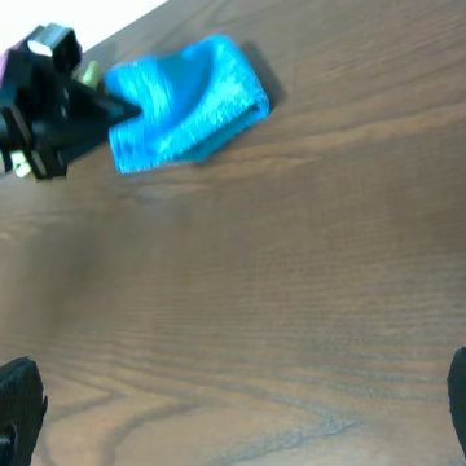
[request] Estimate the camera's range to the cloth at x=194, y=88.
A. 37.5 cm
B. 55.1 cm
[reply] A.
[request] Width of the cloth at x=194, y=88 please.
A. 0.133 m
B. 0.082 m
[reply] A.
